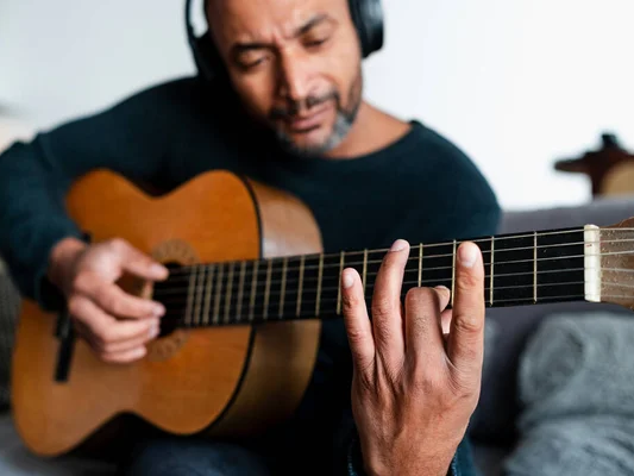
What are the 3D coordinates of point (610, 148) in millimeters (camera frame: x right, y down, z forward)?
(615, -188, 1494)

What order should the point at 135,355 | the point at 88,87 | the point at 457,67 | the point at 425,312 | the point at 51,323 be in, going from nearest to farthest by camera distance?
the point at 425,312
the point at 135,355
the point at 51,323
the point at 457,67
the point at 88,87

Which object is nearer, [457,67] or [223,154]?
[223,154]

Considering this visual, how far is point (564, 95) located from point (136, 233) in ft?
2.84

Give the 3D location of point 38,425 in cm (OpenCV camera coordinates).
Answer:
(-47, 32, 122)

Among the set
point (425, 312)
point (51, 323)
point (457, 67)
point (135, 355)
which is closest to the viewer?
point (425, 312)

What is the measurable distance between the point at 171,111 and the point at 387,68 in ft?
2.11

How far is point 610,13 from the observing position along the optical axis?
135 cm

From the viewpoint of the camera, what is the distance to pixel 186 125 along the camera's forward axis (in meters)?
1.28

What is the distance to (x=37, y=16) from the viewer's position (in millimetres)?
3029

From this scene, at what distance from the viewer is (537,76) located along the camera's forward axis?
1.40m

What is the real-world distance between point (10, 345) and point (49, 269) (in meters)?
0.56

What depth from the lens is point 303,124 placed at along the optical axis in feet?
3.41

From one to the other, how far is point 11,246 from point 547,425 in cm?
96

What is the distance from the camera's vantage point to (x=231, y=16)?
1.05m

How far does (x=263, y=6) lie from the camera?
1012mm

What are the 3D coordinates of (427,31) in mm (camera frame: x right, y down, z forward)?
(248, -462, 1605)

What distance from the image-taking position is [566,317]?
4.23ft

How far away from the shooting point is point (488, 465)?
3.84ft

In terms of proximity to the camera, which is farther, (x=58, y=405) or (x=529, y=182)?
(x=529, y=182)

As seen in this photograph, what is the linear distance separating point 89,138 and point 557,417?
3.15 feet

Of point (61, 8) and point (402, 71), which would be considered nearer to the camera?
point (402, 71)

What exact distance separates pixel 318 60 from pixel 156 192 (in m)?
0.40
